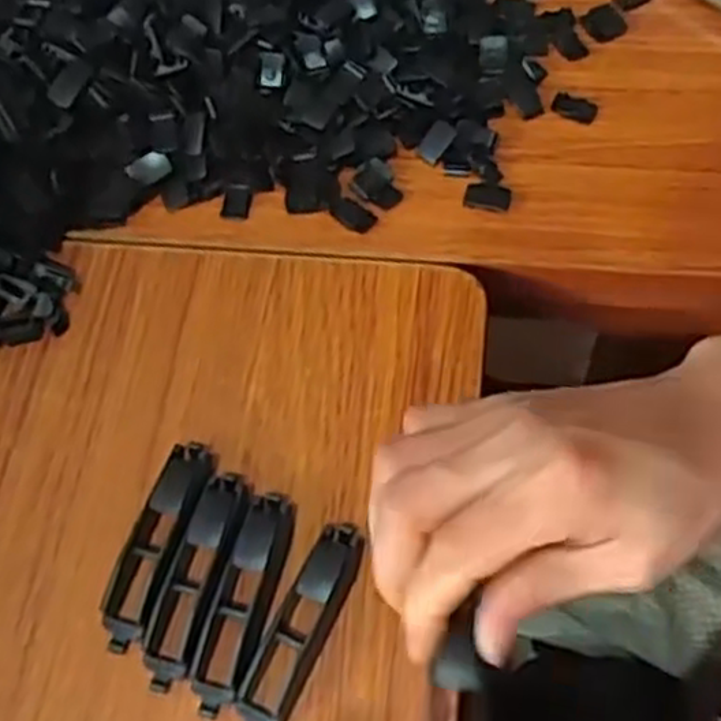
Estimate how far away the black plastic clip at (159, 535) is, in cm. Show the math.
Edges: (197, 443), (109, 646)
Physical span: about 8.2 cm
Span in pixels = sqrt((197 - 109)^2 + (646 - 443)^2) = 221 px
Focal length: about 950 px
Distance from the camera = focal length * physical span / span in pixels = 950 * 8.2 / 221 = 35.2 cm
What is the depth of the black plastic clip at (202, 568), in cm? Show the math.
Edges: (231, 475), (154, 688)
Physical span: about 8.3 cm
Span in pixels = sqrt((231 - 154)^2 + (688 - 475)^2) = 226 px
Distance from the camera = focal length * physical span / span in pixels = 950 * 8.3 / 226 = 34.9 cm
